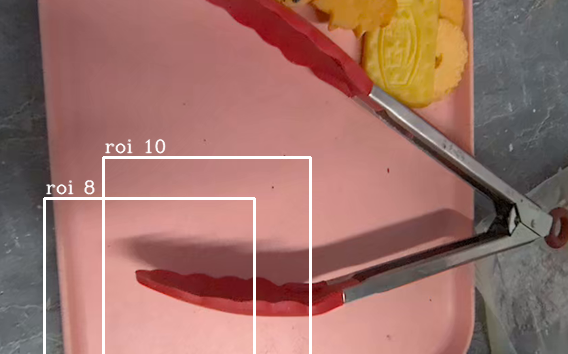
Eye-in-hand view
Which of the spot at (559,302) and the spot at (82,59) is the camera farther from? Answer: The spot at (559,302)
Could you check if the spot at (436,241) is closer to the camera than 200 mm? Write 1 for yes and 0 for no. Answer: 0
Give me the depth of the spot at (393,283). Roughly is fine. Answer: 231 mm
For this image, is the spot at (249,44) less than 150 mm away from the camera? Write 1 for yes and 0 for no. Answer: 0
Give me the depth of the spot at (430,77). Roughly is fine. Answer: 238 mm
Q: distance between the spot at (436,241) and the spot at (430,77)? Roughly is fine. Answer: 91 mm
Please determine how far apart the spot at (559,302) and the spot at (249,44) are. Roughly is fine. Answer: 277 mm
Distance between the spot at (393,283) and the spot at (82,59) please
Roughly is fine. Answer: 173 mm
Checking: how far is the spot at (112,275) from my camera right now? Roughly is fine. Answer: 187 mm
